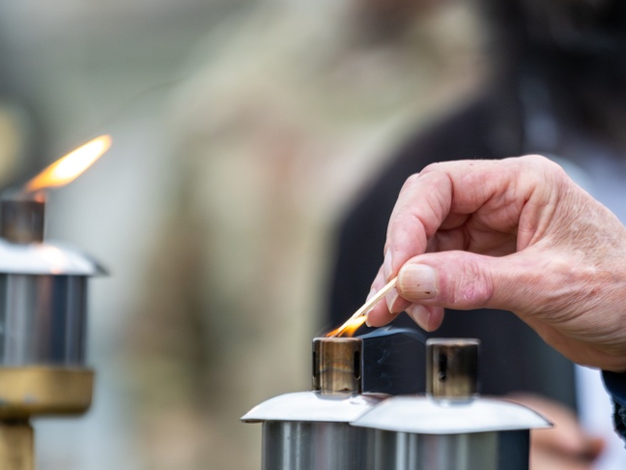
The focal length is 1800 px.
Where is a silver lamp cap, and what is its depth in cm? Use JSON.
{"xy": [18, 259], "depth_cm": 86.9}
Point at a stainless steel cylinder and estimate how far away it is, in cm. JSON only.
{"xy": [451, 453], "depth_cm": 65.6}
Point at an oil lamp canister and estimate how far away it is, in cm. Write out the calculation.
Location: (18, 294)
Edges: (14, 366), (20, 195)
Size in the image = √((20 − 14)² + (366 − 195)²) = 171 px
Real size ≈ 8.3 cm
Depth = focal length × real size ÷ size in the image = 1800 × 8.3 ÷ 171 = 87.4 cm
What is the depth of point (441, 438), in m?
0.655
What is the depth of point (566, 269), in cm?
86.8
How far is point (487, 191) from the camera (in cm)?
89.1
